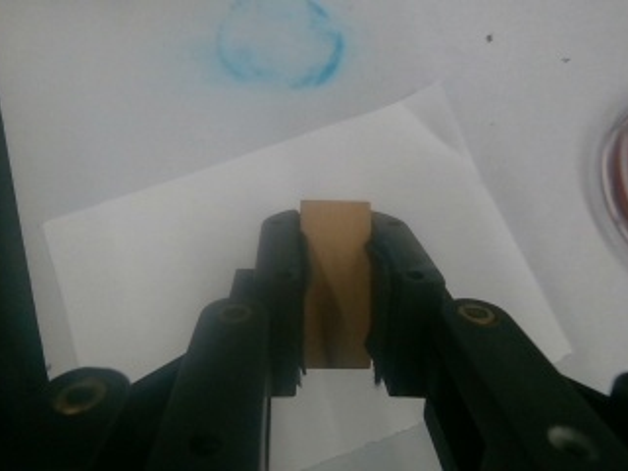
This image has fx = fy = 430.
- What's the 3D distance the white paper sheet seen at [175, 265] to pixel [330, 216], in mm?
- 67 millimetres.
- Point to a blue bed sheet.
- I can't tell, because I don't see any blue bed sheet.
